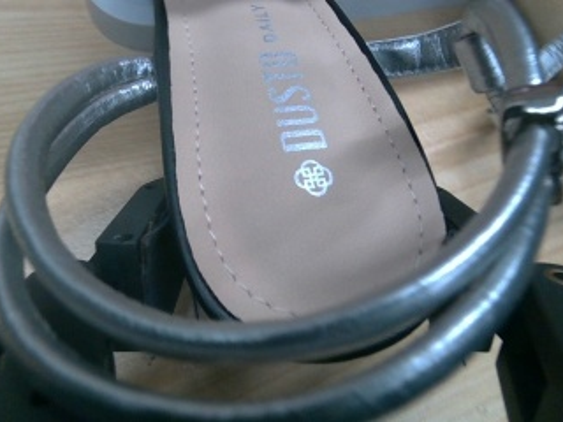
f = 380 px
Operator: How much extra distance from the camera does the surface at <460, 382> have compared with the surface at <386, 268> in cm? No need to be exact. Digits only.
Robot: 5
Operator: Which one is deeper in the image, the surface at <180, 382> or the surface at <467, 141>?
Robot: surface at <467, 141>
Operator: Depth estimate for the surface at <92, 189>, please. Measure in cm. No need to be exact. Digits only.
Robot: 11
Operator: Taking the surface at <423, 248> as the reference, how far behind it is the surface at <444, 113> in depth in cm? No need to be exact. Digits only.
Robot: 9
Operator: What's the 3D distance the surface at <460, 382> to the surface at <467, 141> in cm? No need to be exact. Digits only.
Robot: 9
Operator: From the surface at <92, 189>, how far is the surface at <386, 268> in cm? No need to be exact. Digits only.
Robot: 9
